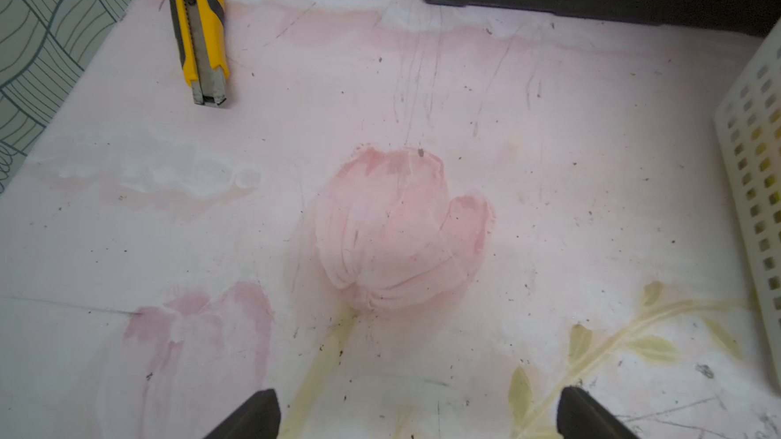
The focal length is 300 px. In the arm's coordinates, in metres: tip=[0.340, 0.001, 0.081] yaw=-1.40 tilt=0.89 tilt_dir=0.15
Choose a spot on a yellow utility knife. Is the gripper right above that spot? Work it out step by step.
Yellow utility knife: pixel (199, 40)
Going straight down, the gripper lands at: (416, 397)
Gap right in the picture ≈ -0.163 m
Gap up in the picture ≈ 0.224 m
Picture right, in the arm's axes = (cos(yaw), sin(yaw)) = (cos(-1.40), sin(-1.40)) = (0.170, -0.985)
Picture up, in the arm's axes = (-sin(yaw), cos(yaw)) = (0.985, 0.170)
Move = gap right · picture right + gap up · picture up = -0.163 · (0.170, -0.985) + 0.224 · (0.985, 0.170) = (0.193, 0.199) m
New position = tip + move = (0.340, 0.001) + (0.193, 0.199) = (0.533, 0.200) m
Length of the move = √(0.193² + 0.199²) = 0.277 m
Lined up (within 0.02 m)? 0.277 ≥ 0.02, so no
